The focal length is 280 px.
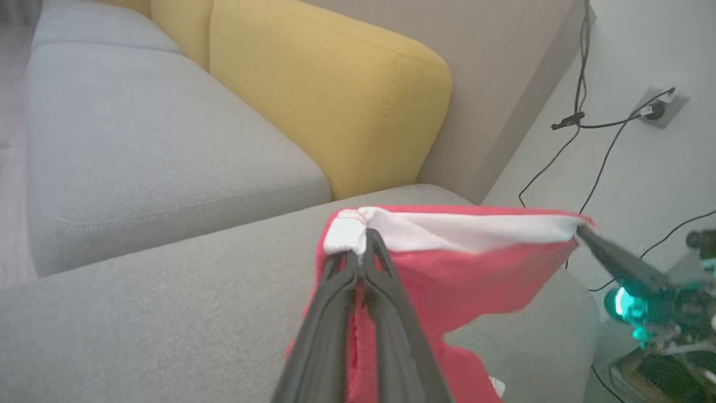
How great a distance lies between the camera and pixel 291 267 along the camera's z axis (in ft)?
1.269

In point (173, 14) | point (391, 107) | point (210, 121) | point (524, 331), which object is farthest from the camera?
point (173, 14)

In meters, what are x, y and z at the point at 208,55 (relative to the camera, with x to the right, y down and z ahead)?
(-0.728, -0.690, 1.346)

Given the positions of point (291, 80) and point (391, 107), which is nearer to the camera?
point (391, 107)

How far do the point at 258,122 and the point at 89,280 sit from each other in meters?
0.624

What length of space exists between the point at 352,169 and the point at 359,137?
0.285 ft

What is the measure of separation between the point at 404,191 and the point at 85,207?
25.73 inches

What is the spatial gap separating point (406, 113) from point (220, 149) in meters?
0.446

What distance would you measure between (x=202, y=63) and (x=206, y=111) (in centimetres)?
83.9

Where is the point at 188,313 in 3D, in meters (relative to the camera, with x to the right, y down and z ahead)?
(-0.182, 0.131, 0.296)

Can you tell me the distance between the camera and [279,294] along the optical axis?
0.343 m

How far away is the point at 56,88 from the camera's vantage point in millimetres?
711

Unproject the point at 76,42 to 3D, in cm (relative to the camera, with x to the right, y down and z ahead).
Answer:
(-113.3, -61.8, 104.7)

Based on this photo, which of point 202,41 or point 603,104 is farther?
point 202,41

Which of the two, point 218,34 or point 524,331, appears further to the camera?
point 218,34

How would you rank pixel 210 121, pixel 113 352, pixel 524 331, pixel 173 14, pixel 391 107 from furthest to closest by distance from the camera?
pixel 173 14 > pixel 210 121 > pixel 391 107 > pixel 524 331 > pixel 113 352

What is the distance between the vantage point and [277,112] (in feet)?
3.073

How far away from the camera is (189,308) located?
30.1cm

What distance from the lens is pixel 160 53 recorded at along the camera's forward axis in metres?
1.174

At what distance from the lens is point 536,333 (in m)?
0.415

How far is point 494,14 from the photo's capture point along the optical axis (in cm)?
69.1

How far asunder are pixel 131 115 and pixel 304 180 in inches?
17.96

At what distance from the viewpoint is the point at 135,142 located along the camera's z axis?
1.887ft
